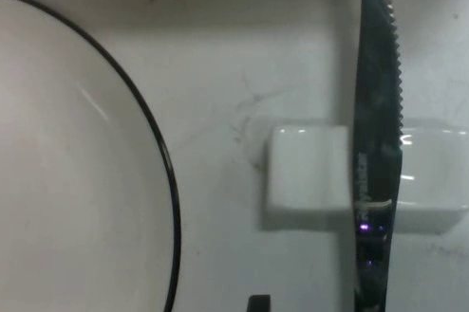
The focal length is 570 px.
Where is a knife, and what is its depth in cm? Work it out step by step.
Pixel: (377, 127)
Edges: (353, 193), (397, 193)
Size in pixels = 397 - 353 = 44 px
Actual size ≈ 1.5 cm
Distance from the camera = focal length × actual size / size in pixels = 570 × 1.5 / 44 = 19.4 cm
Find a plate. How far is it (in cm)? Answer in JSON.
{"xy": [87, 206], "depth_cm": 20.4}
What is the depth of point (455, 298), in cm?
20.6
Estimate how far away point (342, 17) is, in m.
0.22
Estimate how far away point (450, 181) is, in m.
0.20
